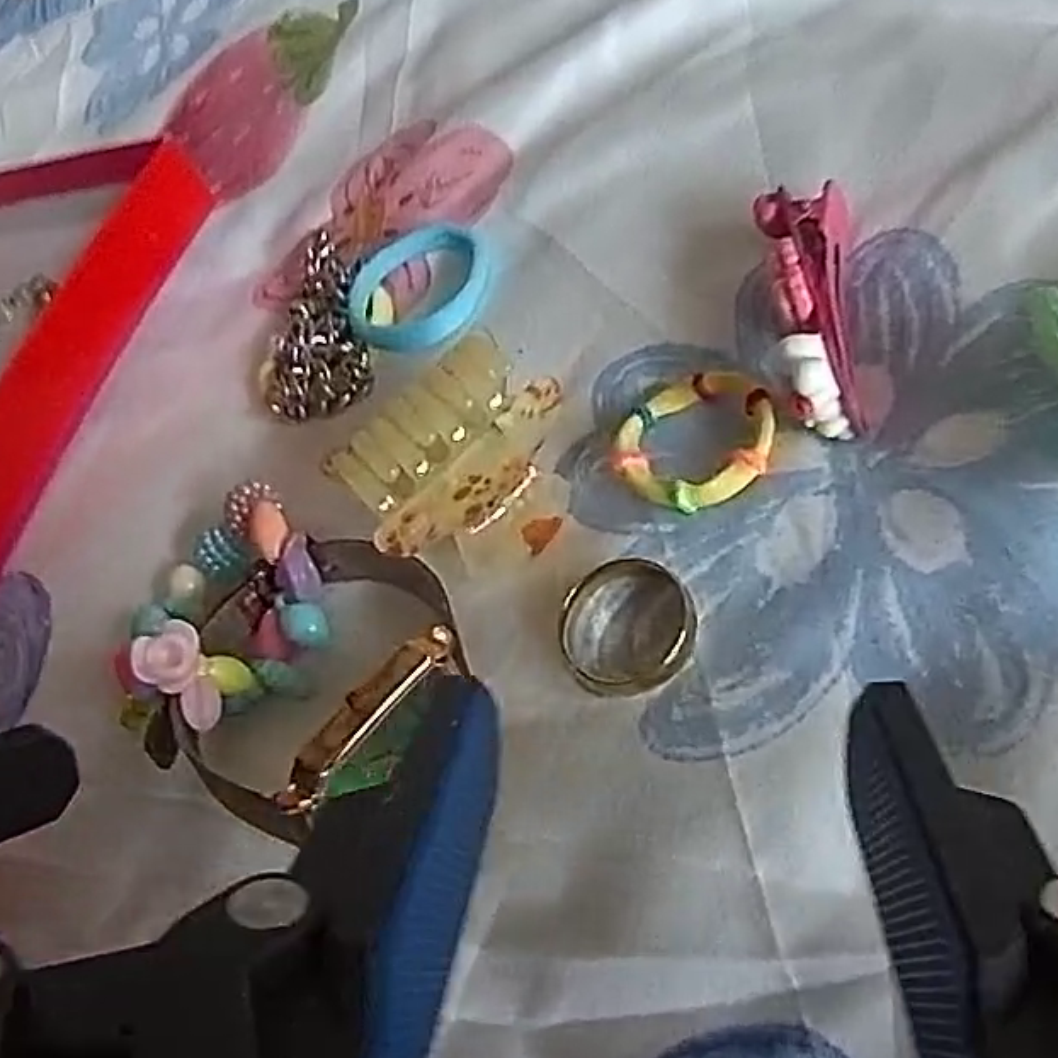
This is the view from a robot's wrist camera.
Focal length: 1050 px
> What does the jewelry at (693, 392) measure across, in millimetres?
29 mm
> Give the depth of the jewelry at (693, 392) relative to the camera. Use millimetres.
195 mm
